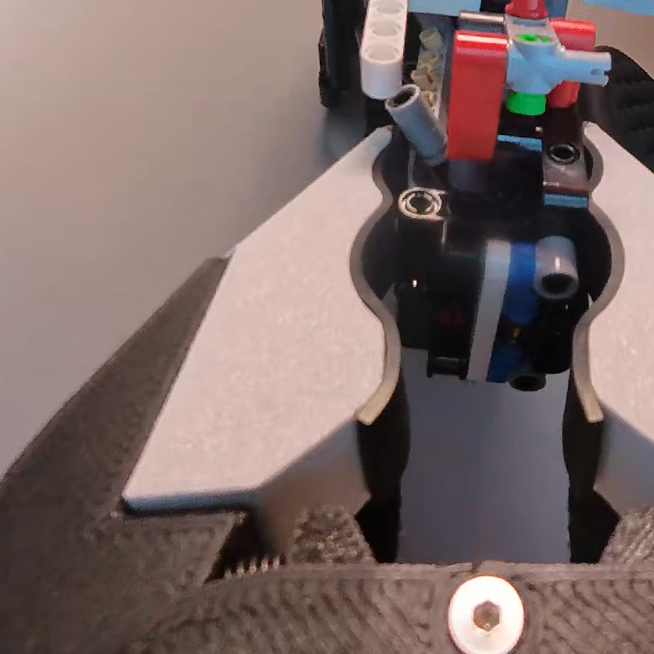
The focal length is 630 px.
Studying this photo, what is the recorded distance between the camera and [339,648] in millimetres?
56

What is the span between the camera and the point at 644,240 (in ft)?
0.286

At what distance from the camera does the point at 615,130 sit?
0.305m

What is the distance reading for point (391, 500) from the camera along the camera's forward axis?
18.0cm

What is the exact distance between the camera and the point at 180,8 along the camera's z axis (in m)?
0.195

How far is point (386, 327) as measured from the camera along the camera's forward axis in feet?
0.276

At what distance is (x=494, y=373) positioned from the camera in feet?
0.387

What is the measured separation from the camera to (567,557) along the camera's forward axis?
21.1 cm

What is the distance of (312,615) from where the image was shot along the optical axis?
0.058m
